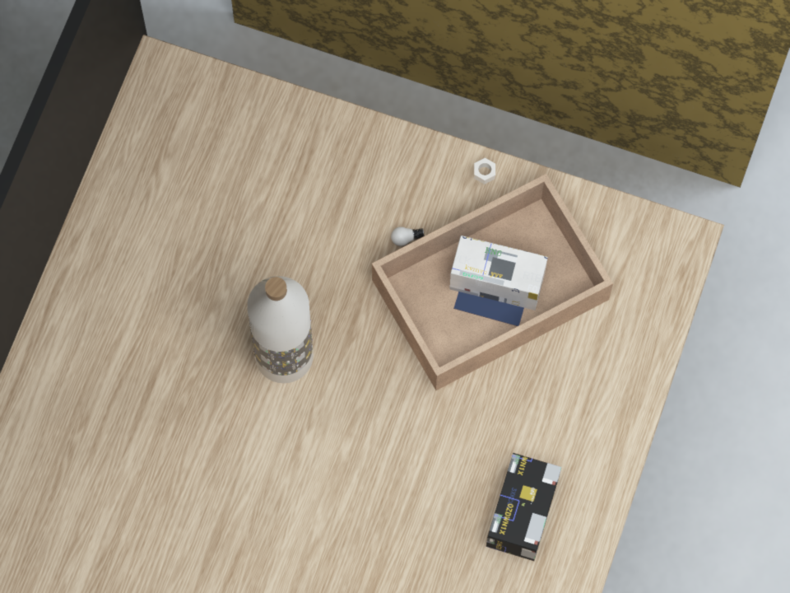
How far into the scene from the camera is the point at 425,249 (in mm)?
3908

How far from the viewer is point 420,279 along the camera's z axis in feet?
12.922

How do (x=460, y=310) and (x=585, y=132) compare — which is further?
(x=585, y=132)

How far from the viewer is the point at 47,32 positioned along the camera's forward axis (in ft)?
15.806

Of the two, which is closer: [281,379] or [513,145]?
[281,379]

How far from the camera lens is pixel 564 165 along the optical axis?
473.5 centimetres

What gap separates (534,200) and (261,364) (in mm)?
497

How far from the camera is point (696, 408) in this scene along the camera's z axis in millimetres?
4584

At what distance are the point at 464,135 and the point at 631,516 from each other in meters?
0.771

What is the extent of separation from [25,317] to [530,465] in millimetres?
797

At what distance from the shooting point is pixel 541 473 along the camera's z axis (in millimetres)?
3775

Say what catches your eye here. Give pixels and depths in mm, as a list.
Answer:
- bottle (281,329): 3660 mm
- box (498,273): 3863 mm

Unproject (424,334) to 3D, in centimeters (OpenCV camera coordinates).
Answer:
(4.4, 5.8, 391.0)

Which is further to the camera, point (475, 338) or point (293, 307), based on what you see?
point (475, 338)

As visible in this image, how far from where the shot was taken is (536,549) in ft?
12.265

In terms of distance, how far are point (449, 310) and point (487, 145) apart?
0.881 m

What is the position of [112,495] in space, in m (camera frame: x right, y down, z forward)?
(-0.417, 0.293, 3.830)

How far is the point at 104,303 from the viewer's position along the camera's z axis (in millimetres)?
3928
